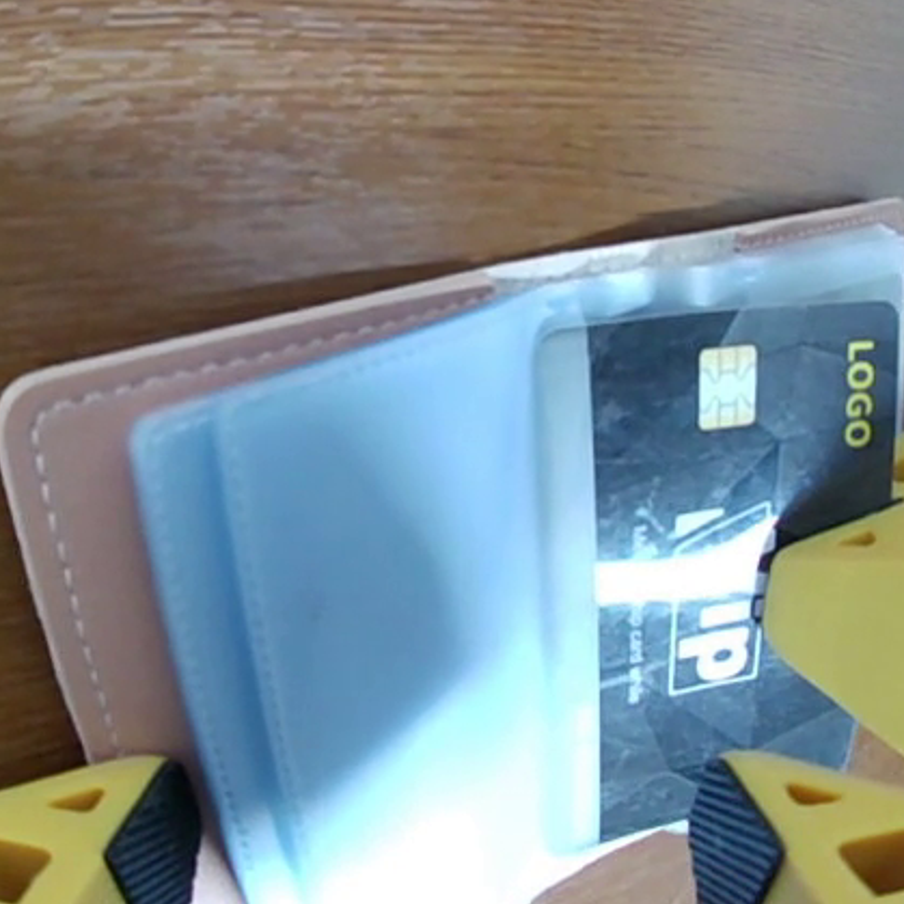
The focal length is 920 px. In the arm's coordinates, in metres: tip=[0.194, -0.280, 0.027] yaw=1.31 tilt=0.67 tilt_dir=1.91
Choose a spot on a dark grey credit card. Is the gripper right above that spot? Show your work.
Dark grey credit card: pixel (745, 419)
Spot straight below the gripper: (402, 730)
Offset right in the image ~ 0.047 m
Offset up in the image ~ 0.035 m
Image right, in the arm's axes = (cos(yaw), sin(yaw)) = (cos(1.31), sin(1.31)) = (0.258, 0.966)
Image up, in the arm's axes = (-sin(yaw), cos(yaw)) = (-0.966, 0.258)
Move = offset right * image right + offset up * image up = 0.047 * (0.258, 0.966) + 0.035 * (-0.966, 0.258) = (-0.022, 0.054) m
Target = tip + move = (0.194, -0.280) + (-0.022, 0.054) = (0.172, -0.226) m
Distance to move = sqrt((-0.022)**2 + 0.054**2) = 0.058 m
Lined up (within 0.02 m)? 0.058 >= 0.02, so no
